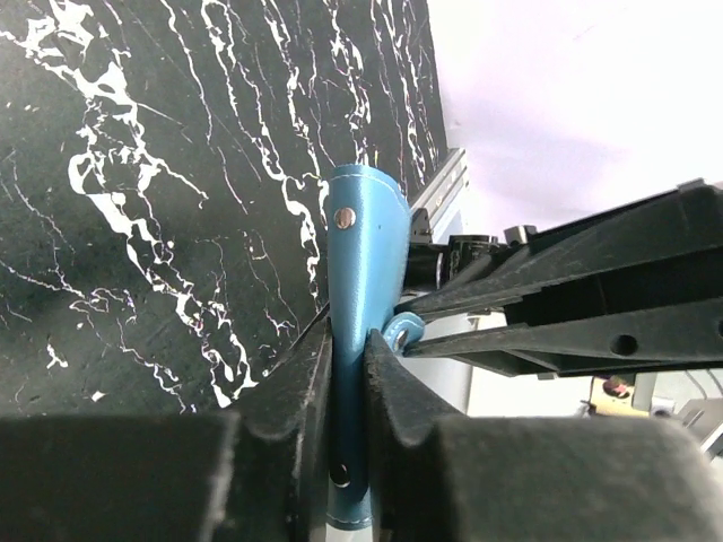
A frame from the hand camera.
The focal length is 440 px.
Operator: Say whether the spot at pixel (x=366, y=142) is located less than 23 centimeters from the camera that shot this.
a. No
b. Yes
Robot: a
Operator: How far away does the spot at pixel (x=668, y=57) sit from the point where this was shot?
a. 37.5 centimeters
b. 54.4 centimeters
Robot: b
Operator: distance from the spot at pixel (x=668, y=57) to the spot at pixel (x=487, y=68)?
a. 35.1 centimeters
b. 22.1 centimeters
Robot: b
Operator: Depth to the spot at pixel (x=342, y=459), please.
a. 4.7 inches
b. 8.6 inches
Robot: a
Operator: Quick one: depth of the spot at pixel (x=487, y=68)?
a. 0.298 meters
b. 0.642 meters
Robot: b
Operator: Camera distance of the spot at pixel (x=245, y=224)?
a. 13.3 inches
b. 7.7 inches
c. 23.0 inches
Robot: a
